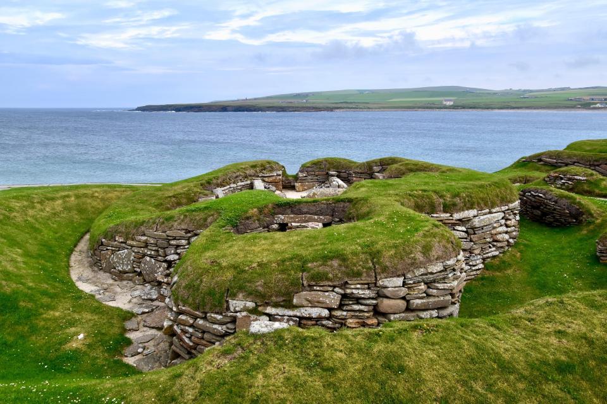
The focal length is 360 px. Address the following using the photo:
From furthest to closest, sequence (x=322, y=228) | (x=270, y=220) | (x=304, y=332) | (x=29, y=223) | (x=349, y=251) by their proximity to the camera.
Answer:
(x=29, y=223) → (x=270, y=220) → (x=322, y=228) → (x=349, y=251) → (x=304, y=332)

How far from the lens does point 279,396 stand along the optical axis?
763 cm

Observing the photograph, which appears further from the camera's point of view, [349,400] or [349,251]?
[349,251]

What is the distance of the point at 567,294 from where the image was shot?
456 inches

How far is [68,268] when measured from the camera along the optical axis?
17.4 meters

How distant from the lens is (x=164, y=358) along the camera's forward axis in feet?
38.3

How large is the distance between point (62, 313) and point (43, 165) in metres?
62.4

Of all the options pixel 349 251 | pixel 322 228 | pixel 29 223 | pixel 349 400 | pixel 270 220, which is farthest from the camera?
pixel 29 223

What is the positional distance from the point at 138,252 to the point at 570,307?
1680 cm

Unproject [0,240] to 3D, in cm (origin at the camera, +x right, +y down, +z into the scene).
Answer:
(-1401, 180, 1688)

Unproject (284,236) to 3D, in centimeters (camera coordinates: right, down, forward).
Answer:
(-69, 123, 1305)

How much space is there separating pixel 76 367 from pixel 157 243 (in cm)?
646

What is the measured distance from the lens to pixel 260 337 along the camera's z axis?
930 cm

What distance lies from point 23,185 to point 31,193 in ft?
55.4

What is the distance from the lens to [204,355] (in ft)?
29.5

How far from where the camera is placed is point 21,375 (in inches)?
399

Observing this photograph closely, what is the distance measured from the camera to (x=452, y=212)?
1598 centimetres

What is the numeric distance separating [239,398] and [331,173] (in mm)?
24066

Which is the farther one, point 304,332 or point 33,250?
point 33,250

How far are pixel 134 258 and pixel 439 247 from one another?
1342cm

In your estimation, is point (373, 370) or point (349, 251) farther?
point (349, 251)

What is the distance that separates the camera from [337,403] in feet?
24.7

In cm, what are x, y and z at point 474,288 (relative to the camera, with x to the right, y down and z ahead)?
(714, 363, 1520)
